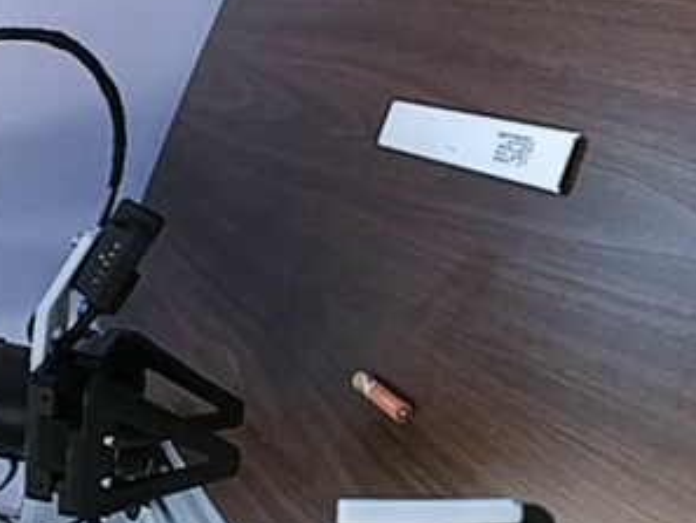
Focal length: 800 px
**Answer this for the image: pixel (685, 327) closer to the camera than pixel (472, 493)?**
yes

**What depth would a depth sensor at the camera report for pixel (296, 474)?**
~46.0 cm

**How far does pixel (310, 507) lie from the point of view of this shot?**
~44.0 cm

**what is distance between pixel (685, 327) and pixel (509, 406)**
~9.2 cm

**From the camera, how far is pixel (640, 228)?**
~31.1 cm

